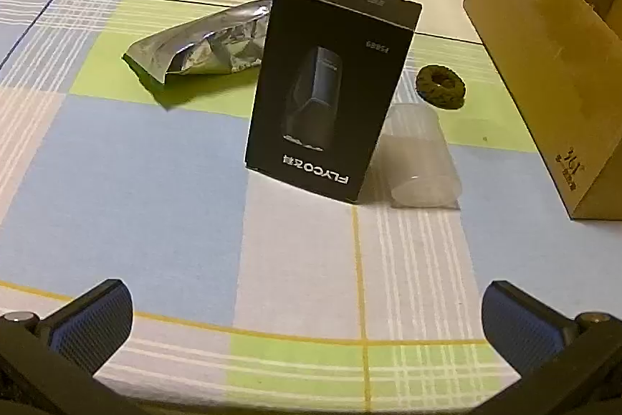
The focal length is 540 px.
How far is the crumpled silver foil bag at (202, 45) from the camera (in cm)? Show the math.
Real size ≈ 4.6 cm
Edges: (194, 20), (212, 75)
Size in the image = √((212 − 194)² + (75 − 20)²) = 58 px
Depth = focal length × real size ÷ size in the image = 540 × 4.6 ÷ 58 = 42.8 cm
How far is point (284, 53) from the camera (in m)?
0.306
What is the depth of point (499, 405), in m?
0.068
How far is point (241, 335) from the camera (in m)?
0.273
